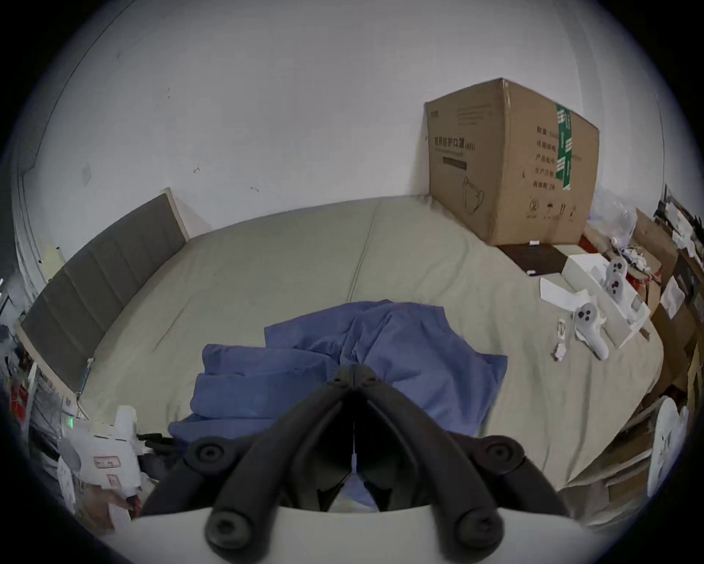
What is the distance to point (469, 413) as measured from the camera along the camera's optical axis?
19.9 centimetres

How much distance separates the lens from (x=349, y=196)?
102.5 cm

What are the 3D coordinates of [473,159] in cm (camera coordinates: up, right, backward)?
(39.6, 39.2, -52.5)

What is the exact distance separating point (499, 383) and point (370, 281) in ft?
1.076

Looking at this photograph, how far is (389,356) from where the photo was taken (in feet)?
0.902

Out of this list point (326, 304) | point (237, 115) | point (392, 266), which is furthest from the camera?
point (237, 115)

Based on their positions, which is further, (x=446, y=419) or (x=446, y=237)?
(x=446, y=237)

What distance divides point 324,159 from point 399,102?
475mm

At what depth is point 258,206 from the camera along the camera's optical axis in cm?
103.1

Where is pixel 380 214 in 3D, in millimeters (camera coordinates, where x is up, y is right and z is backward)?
(272, 112, -803)

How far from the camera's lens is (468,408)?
8.00 inches

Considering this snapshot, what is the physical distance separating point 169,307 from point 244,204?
2.410ft

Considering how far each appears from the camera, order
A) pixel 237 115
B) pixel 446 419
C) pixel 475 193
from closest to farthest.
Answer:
1. pixel 446 419
2. pixel 475 193
3. pixel 237 115

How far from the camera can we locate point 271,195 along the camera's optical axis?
3.272 feet

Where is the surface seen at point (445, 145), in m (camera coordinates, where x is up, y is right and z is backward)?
(0.567, 0.386, -0.686)

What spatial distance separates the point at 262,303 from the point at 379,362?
31.3 cm

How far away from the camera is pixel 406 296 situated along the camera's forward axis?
414mm

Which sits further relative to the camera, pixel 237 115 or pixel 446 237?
pixel 237 115

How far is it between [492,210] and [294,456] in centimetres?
66.9

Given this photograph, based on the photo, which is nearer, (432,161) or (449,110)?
(449,110)

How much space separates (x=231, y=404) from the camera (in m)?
0.239

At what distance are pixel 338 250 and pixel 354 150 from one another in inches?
24.41

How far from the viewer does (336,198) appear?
103.0cm
